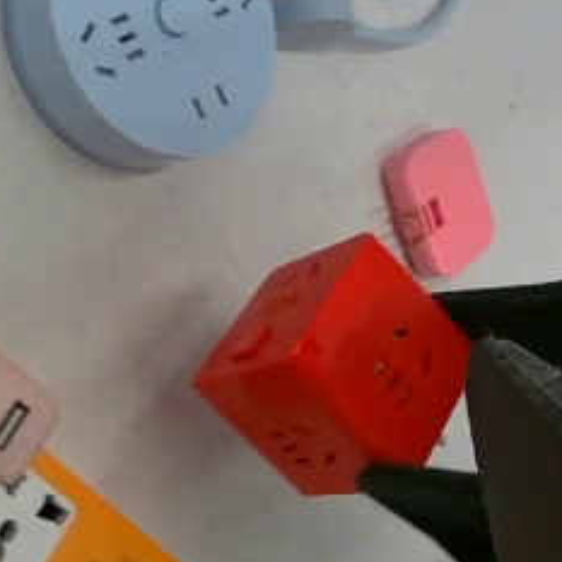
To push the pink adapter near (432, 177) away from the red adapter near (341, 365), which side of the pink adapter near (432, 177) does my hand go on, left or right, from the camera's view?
left

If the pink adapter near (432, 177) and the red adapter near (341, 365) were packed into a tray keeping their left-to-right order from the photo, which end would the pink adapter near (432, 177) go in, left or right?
right

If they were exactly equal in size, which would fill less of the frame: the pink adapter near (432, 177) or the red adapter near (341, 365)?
the pink adapter

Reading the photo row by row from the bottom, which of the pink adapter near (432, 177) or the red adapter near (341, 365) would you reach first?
the red adapter

